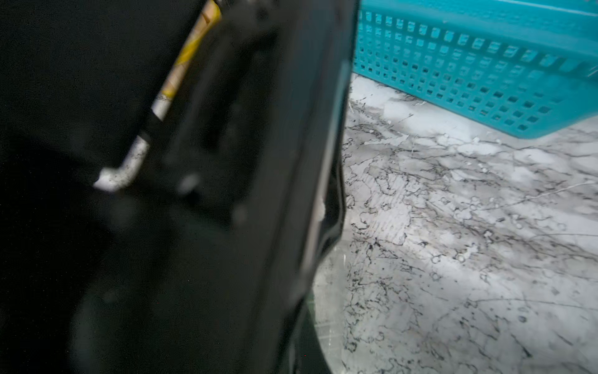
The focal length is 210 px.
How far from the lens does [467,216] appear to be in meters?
0.194

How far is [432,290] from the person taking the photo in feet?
0.577

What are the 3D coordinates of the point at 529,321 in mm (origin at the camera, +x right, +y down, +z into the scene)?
(176, 97, 155)

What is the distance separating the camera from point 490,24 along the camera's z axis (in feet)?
0.493

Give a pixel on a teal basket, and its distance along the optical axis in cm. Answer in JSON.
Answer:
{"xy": [479, 64], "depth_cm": 17.7}

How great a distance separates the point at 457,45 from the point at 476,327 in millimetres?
211

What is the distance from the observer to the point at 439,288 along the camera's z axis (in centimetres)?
17.5

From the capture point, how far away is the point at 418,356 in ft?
0.524

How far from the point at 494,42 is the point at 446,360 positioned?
226 mm

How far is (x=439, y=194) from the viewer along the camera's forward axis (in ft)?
0.680

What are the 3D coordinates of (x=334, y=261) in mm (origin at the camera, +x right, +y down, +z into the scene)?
(43, 72, 203)

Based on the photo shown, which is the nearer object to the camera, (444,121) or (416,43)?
(416,43)

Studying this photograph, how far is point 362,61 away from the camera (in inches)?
10.68

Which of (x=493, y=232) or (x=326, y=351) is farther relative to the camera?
(x=493, y=232)

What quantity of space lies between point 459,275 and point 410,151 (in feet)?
0.395

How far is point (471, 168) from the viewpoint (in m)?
0.211

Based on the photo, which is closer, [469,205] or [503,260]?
[503,260]

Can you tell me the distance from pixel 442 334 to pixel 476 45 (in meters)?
0.216
